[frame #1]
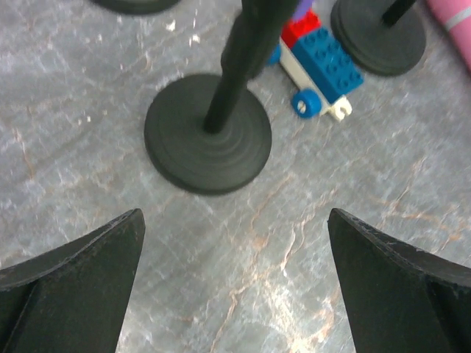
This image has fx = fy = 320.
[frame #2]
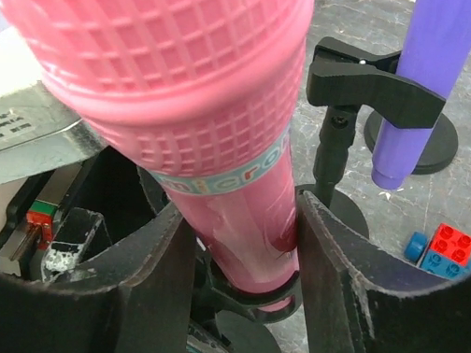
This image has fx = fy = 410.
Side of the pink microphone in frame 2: left.
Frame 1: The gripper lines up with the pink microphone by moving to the right.
